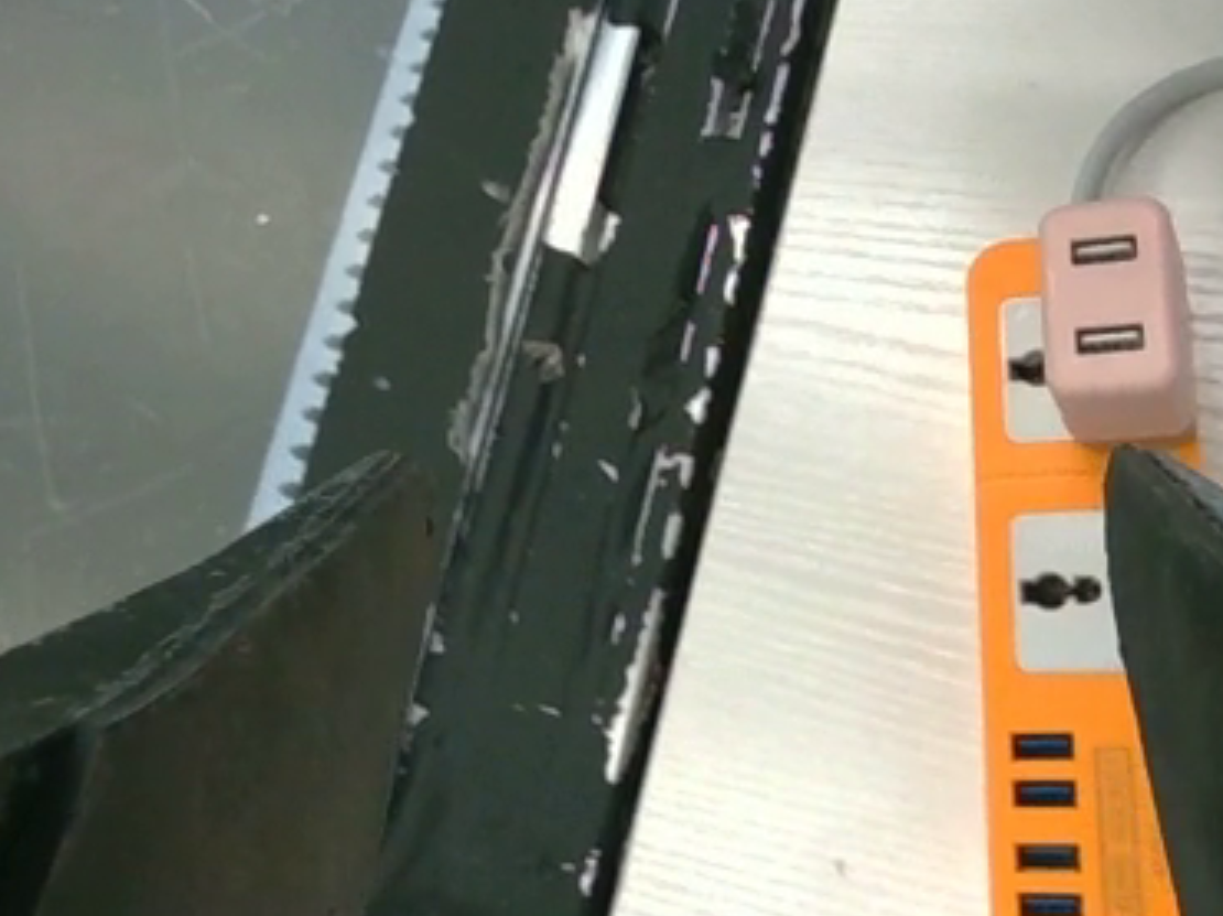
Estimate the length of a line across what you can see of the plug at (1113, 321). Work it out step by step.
True span ≈ 2.6 cm
Edge pixels: (1045, 327), (1186, 315)
Apparent span = √((1186 − 1045)² + (327 − 315)²) = 142 px
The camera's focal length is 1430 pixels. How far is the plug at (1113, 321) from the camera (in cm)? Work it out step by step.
Distance = focal length × true span / apparent span = 1430 × 2.6 / 142 = 26.2 cm
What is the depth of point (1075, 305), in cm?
27.3
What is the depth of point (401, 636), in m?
0.135
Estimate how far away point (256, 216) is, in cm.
43.0
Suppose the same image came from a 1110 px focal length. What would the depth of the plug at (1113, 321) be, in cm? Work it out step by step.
Distance = focal length × true span / apparent span = 1110 × 2.6 / 142 = 20.3 cm
